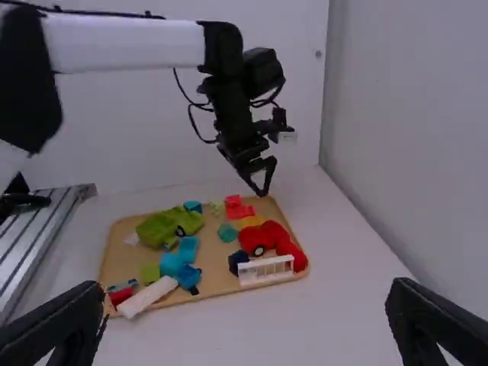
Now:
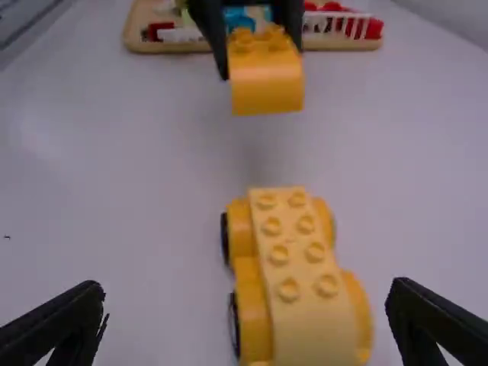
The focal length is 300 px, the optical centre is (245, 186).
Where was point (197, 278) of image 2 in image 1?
out of view
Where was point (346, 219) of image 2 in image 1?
out of view
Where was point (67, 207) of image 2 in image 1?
out of view
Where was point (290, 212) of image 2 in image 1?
out of view
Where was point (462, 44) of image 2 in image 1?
[380, 258]
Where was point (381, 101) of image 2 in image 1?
out of view
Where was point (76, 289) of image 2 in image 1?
on the gripper
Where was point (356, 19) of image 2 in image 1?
[282, 263]
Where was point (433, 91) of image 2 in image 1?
[340, 351]
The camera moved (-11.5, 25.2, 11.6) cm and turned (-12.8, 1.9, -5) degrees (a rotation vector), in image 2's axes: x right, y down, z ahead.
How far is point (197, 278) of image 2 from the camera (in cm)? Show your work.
Match in image 1: out of view, so can't triangulate
Estimated depth ≈ 16.3 cm
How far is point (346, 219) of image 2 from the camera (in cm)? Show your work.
Match in image 1: out of view, so can't triangulate
Estimated depth ≈ 19.7 cm
